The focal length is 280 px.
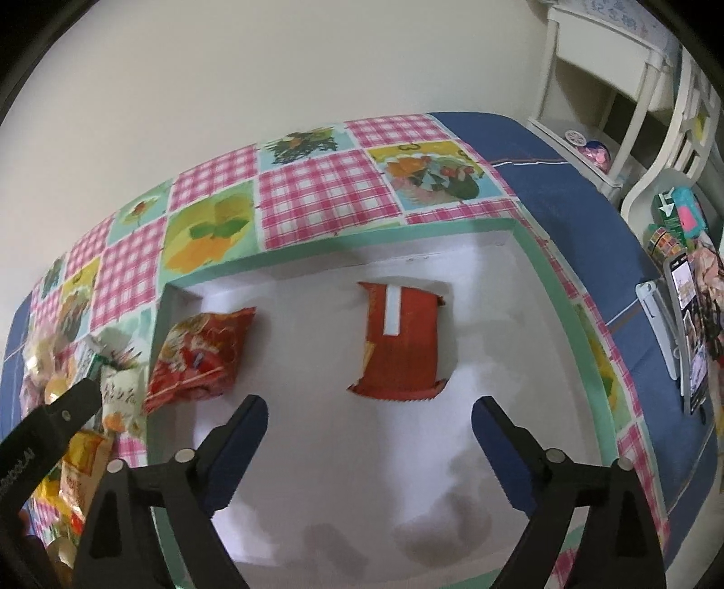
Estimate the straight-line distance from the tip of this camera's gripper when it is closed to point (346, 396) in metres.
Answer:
0.040

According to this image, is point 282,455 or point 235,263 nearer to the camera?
point 282,455

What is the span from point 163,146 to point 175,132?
1.03 inches

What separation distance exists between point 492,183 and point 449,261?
0.135 m

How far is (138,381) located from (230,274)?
11.7cm

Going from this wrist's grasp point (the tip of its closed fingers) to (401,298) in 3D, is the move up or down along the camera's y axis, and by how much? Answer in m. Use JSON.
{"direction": "up", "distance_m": 0.049}

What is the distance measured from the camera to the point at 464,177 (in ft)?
0.842

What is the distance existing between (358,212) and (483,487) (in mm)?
234

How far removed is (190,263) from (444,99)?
1.399ft

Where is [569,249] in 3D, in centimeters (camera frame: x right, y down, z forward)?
(20.0, -6.9, 21.6)

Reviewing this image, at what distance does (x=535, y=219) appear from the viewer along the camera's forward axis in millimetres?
232

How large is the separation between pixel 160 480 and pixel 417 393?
127mm

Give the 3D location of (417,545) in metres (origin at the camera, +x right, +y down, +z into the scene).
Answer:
(0.030, 0.132, 0.122)

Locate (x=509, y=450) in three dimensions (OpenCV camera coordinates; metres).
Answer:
(0.045, 0.041, 0.072)

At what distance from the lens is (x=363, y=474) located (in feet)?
0.473

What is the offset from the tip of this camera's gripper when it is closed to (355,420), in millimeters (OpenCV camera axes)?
(-8, 24, 30)

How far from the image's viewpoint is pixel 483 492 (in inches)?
5.25

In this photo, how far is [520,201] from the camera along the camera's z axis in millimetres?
243

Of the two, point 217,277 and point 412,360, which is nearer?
point 412,360

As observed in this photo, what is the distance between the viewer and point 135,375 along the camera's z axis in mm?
162

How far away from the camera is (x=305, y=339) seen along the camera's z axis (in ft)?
0.605

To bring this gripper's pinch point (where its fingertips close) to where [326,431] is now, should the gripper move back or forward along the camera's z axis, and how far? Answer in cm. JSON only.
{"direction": "forward", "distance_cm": 2.7}

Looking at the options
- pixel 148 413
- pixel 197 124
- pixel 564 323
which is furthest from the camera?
pixel 197 124

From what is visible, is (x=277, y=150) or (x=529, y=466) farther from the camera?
(x=277, y=150)

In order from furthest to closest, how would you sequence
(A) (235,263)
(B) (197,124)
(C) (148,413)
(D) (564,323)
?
(B) (197,124) → (A) (235,263) → (D) (564,323) → (C) (148,413)

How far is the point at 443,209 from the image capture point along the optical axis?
0.236m

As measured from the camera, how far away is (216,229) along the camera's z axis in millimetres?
236
